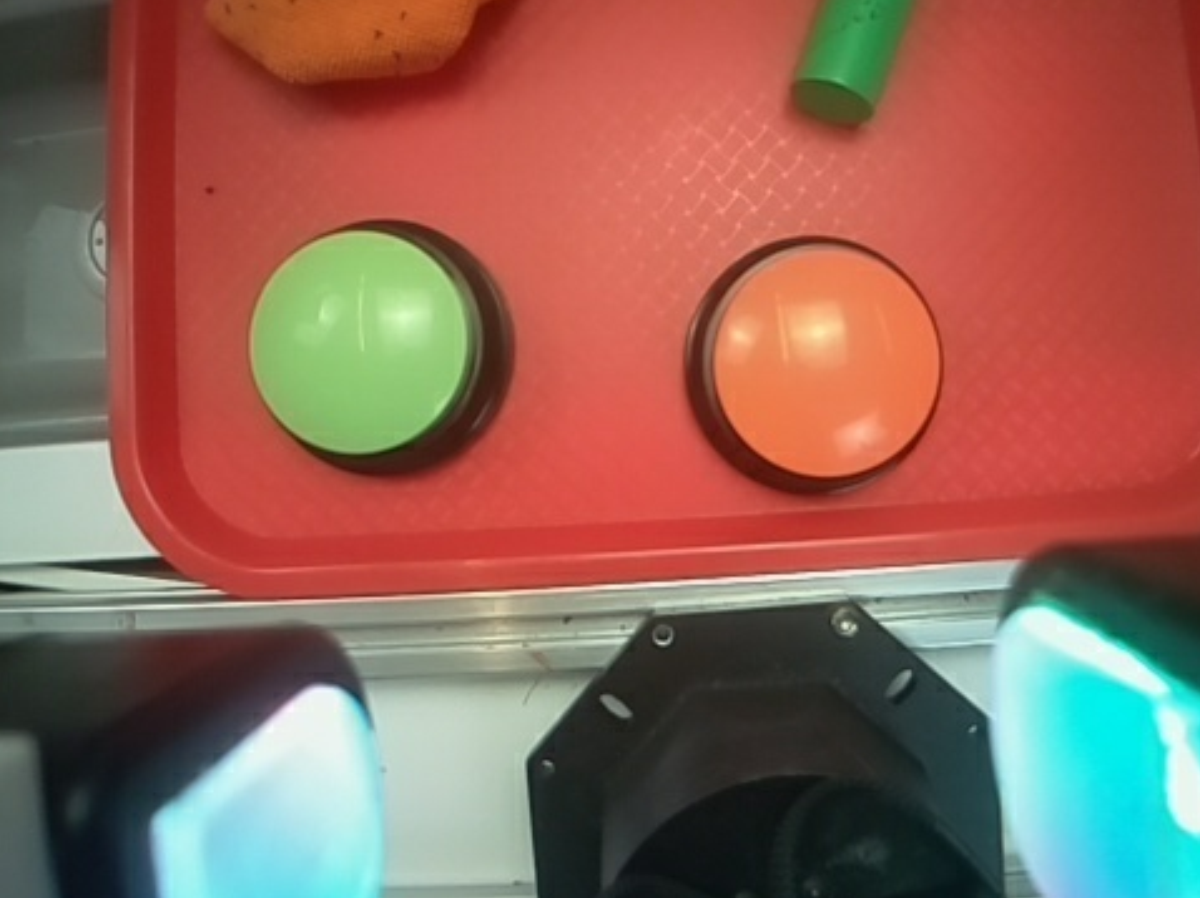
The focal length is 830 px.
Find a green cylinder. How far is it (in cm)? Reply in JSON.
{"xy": [859, 21], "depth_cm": 27.6}
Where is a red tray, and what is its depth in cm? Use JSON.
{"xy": [1188, 400], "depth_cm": 29.4}
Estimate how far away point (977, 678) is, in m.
0.28
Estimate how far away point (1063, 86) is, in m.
0.30
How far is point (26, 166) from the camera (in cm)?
30.6
